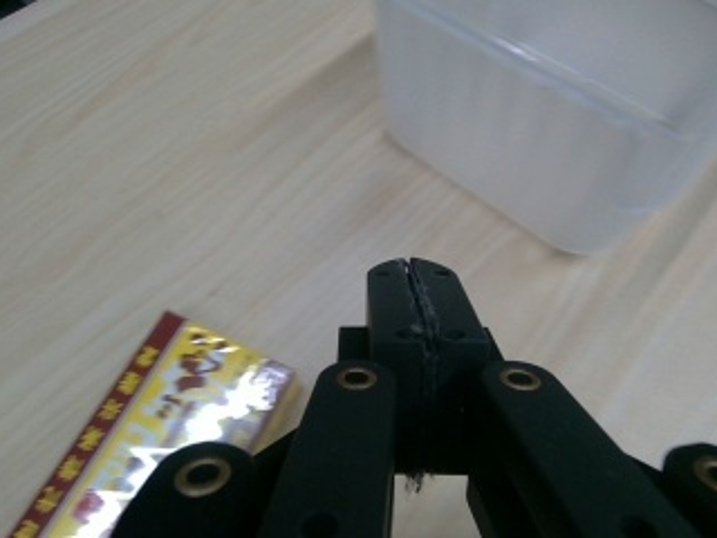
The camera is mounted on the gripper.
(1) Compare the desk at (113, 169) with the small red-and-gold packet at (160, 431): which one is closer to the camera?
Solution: The small red-and-gold packet.
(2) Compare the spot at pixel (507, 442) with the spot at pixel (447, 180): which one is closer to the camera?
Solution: The spot at pixel (507, 442).
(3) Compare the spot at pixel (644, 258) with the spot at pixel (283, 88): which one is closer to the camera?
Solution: The spot at pixel (644, 258).
